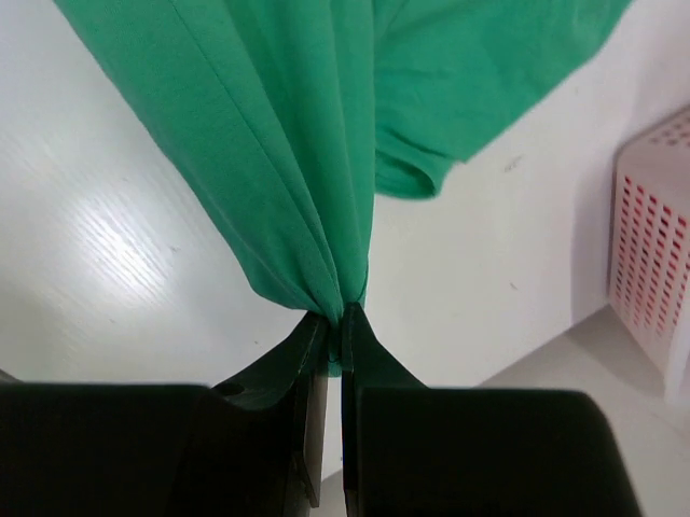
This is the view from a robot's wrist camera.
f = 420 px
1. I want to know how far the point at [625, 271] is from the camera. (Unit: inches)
15 inches
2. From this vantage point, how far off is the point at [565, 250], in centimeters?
37 centimeters
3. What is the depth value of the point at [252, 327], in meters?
0.29 meters
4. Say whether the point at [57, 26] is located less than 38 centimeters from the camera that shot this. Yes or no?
yes
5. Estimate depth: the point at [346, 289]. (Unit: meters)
0.14 meters
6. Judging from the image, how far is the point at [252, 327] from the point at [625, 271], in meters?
0.33 meters
